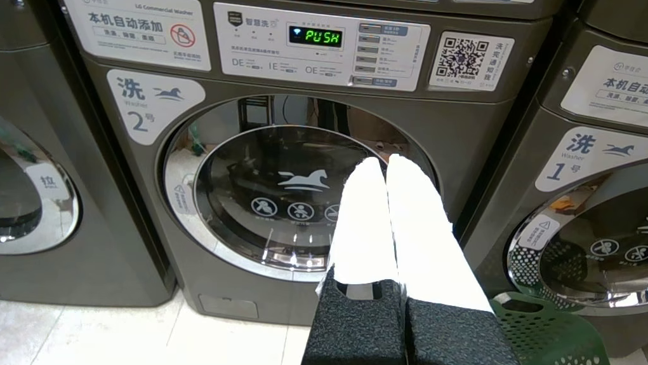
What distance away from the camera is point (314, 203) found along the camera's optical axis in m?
0.827

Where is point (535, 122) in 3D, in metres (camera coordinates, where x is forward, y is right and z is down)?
(0.641, 0.339, -0.096)

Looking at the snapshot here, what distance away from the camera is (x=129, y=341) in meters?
1.194

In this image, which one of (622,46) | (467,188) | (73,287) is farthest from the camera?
(73,287)

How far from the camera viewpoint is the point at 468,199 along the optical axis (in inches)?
34.49

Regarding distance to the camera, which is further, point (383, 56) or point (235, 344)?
point (235, 344)

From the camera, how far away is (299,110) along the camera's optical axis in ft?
2.135

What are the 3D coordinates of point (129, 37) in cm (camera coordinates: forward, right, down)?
(58.2, -26.4, -19.6)

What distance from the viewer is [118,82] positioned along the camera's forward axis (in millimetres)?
643

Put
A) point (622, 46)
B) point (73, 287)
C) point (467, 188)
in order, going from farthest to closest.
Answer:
point (73, 287), point (467, 188), point (622, 46)

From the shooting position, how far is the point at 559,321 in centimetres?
100.1

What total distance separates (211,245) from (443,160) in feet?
1.752

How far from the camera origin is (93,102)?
0.755 metres

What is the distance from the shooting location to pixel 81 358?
1.164 metres

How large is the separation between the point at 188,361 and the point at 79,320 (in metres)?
0.344

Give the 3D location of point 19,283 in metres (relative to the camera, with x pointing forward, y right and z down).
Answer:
(1.158, -0.813, 0.272)

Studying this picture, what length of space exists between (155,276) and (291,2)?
88.3cm

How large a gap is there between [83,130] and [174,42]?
1.024 feet

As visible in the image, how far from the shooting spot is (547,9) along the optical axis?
513mm

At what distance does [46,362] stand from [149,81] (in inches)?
37.54

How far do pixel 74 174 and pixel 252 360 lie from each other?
679 mm

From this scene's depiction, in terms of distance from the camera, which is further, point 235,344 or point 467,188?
point 235,344

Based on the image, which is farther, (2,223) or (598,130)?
(2,223)
